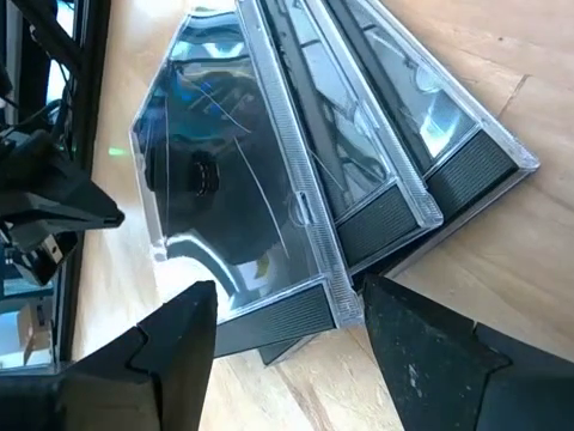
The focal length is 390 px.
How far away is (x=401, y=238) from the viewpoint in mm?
98

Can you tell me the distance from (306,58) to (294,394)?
12.5 centimetres

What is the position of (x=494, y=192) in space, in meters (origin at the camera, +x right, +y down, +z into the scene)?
(0.045, -0.005, 0.089)

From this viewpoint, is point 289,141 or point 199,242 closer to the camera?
point 289,141

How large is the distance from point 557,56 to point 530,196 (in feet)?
0.09

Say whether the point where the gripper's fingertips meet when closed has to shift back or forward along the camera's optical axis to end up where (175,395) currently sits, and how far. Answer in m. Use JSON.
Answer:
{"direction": "back", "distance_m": 0.044}

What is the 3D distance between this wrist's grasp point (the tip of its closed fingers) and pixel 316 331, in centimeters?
1.5

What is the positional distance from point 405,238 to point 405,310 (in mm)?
19

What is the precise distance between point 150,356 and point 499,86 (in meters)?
0.09

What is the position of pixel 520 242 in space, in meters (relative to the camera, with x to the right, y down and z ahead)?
(0.051, 0.006, 0.090)

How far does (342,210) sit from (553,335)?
5.5 centimetres

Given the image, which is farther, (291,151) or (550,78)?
(291,151)

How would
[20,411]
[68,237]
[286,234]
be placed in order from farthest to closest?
1. [68,237]
2. [286,234]
3. [20,411]

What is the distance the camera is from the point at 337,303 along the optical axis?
107 millimetres

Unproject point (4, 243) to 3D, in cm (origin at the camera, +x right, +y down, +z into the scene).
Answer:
(-20.8, 2.1, 26.5)

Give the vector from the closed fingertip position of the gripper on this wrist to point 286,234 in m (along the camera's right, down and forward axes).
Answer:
(0.000, -0.014, 0.016)

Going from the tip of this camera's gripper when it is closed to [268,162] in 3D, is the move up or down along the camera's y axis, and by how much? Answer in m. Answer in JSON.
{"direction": "up", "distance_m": 0.039}

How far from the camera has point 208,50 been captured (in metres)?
0.16

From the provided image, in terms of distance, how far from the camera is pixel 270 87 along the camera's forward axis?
12.9 cm

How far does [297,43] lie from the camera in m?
0.12

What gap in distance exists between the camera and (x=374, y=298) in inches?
3.93

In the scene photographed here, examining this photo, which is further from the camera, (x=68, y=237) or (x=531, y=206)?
(x=68, y=237)

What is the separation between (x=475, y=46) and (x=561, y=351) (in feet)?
0.23

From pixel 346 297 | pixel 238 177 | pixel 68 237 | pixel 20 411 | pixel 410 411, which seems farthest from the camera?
pixel 68 237

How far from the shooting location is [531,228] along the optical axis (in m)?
0.09

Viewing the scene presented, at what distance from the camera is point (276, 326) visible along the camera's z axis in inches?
4.85

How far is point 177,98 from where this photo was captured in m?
0.18
